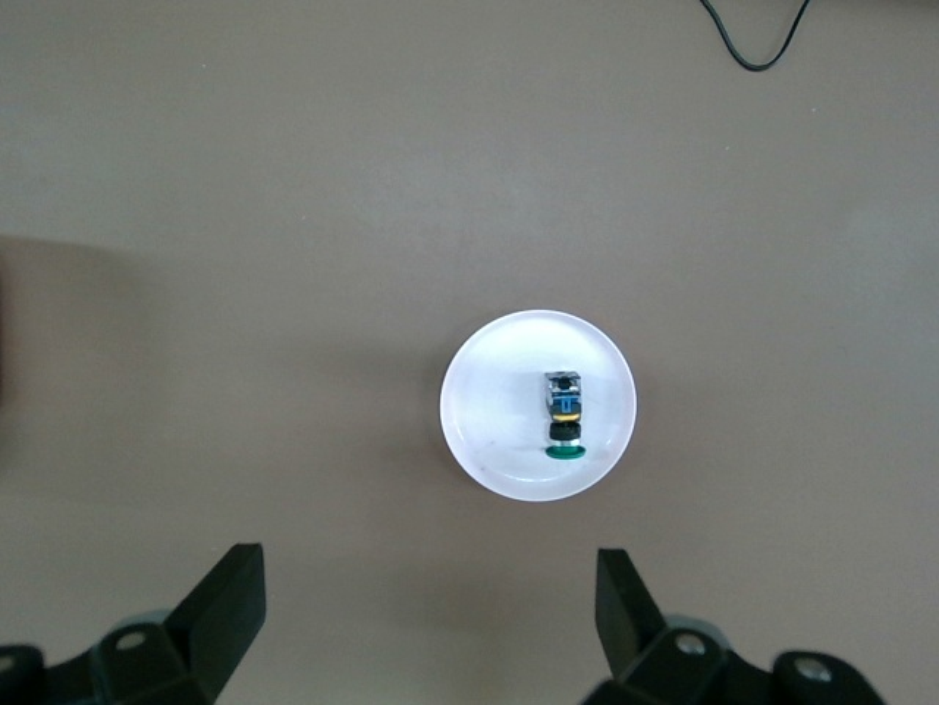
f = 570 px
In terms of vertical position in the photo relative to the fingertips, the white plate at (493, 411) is further up.
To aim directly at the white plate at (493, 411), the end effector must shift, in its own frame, down.
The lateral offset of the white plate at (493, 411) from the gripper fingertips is 3.4 cm to the right.
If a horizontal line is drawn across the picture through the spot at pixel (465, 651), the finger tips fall above it.
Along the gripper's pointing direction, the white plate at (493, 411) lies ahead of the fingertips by 38.5 cm.
